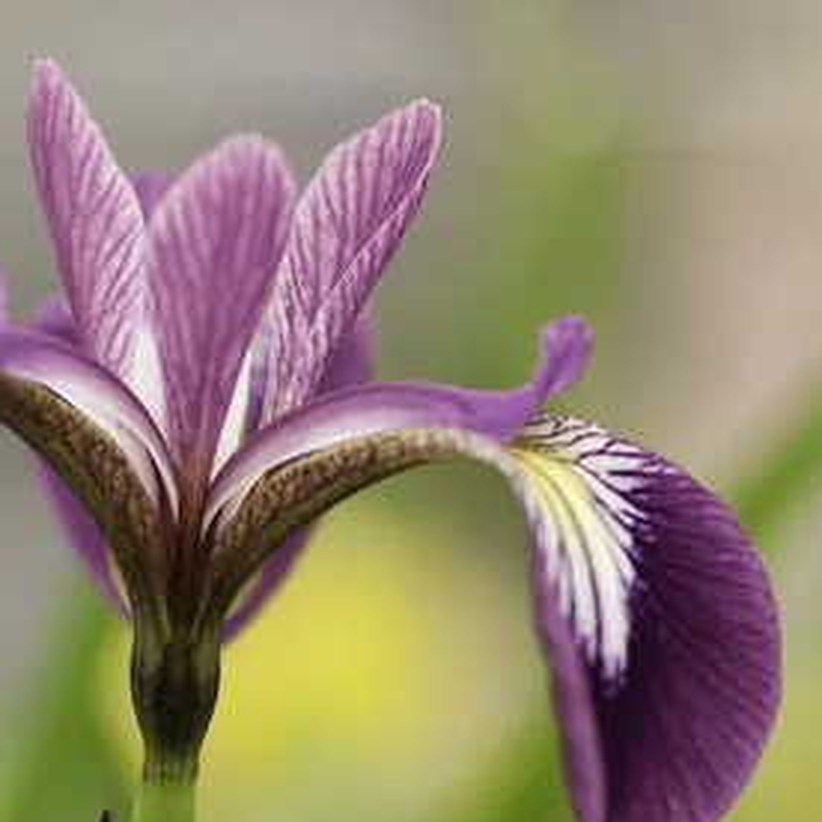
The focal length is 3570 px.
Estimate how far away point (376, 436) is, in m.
0.23
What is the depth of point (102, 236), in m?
0.24
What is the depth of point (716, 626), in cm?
22.9
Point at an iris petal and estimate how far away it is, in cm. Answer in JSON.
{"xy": [600, 617], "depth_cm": 22.5}
